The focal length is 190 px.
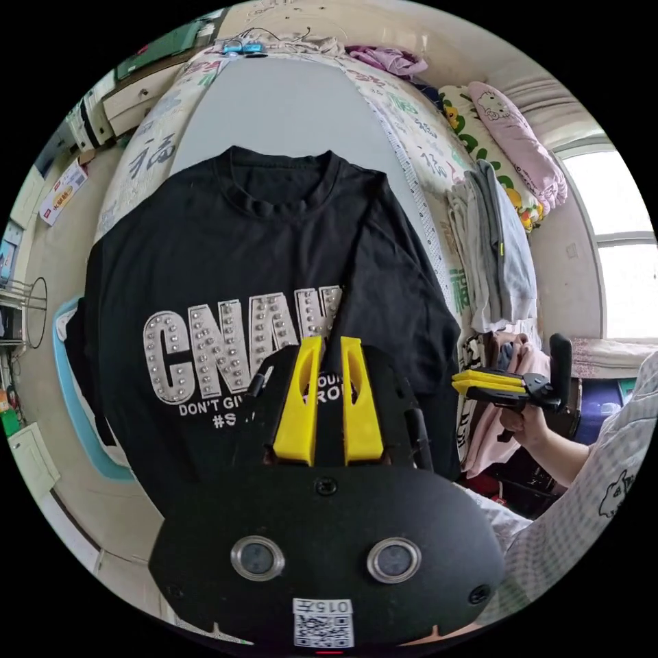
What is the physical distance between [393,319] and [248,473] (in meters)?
0.226

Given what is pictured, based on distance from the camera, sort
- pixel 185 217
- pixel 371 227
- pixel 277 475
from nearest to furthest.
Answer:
pixel 277 475 < pixel 185 217 < pixel 371 227

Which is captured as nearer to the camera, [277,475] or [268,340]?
[277,475]

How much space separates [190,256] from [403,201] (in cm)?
36.3

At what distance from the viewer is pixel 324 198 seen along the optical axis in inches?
8.41

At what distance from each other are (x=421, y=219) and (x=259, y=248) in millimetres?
315

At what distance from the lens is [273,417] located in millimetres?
71

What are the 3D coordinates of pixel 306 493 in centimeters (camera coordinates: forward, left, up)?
(4.3, 0.7, -4.5)

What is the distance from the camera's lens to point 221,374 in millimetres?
172

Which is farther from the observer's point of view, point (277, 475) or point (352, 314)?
point (352, 314)

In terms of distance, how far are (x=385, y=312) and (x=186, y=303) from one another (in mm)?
227

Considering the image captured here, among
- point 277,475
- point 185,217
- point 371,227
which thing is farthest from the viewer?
point 371,227

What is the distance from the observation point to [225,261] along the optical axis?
176 mm

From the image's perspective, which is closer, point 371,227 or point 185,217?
point 185,217

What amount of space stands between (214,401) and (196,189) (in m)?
0.250

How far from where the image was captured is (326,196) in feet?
0.704

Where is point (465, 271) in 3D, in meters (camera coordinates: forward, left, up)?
(0.365, -0.304, 0.148)

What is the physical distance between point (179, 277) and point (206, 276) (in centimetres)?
3.1

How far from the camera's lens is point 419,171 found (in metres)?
0.331

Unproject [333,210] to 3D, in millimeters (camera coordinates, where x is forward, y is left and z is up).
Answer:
(219, -1, 163)

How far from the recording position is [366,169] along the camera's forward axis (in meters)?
0.243

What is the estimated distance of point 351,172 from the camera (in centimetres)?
23.0

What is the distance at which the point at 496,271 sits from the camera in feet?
1.048
